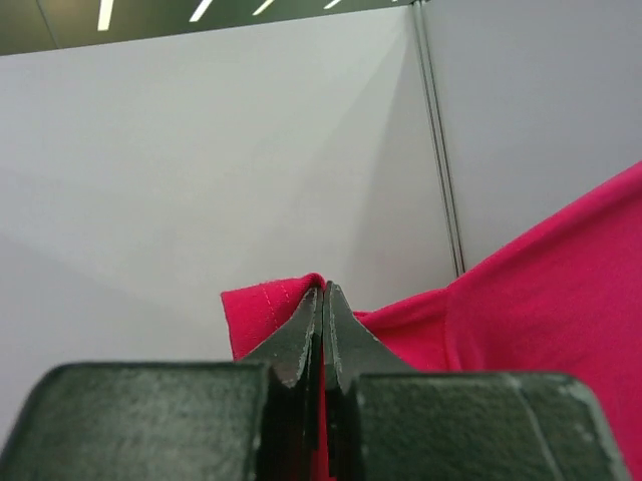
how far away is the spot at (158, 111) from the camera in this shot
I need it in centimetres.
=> The depth is 74.5 centimetres.
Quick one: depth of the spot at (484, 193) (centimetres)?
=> Roughly 108.1 centimetres.
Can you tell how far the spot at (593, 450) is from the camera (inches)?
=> Around 1.2 inches.
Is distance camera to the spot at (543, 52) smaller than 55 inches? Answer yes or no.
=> yes
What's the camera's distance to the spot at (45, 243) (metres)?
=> Looks like 0.675 metres.
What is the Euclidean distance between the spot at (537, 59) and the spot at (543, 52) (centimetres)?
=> Around 1.7 centimetres.
